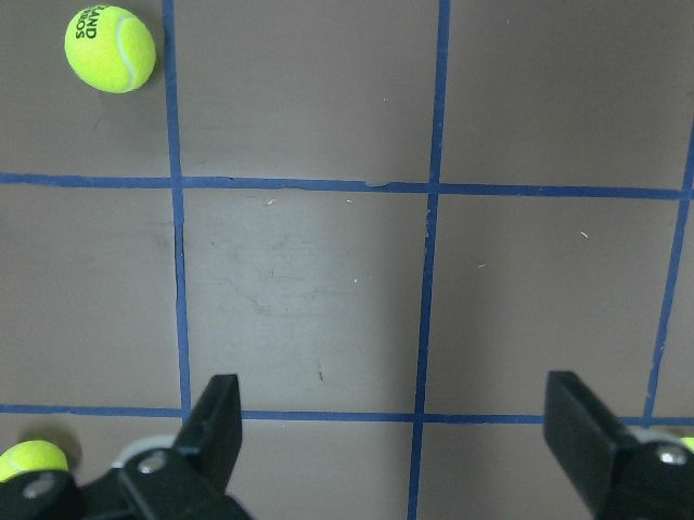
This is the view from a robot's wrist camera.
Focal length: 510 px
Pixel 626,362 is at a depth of 0.516 meters.
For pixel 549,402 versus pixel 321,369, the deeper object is pixel 321,369.
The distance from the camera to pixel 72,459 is 0.532 meters.
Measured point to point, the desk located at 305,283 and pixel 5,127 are 0.305 meters apart.
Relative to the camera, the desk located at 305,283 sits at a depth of 0.492 meters.
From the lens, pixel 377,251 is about 0.486 meters away.
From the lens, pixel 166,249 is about 0.483 meters away.
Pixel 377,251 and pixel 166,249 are 0.201 meters apart.
